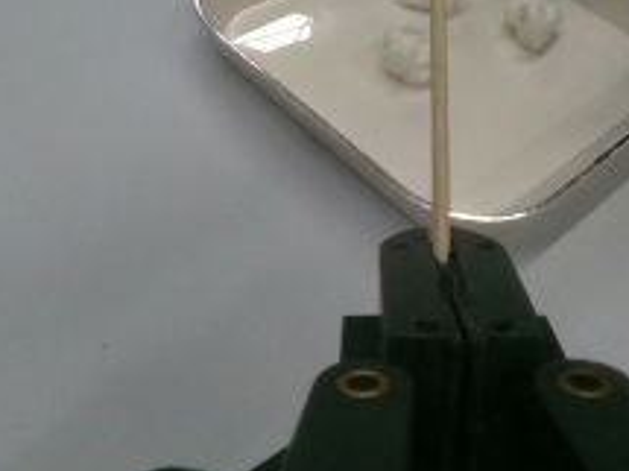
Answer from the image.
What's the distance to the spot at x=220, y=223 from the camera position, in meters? Around 0.190 m
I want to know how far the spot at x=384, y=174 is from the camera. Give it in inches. Around 7.0 in
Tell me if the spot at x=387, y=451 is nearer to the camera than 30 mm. Nope
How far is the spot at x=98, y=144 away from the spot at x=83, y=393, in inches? Around 3.3 in
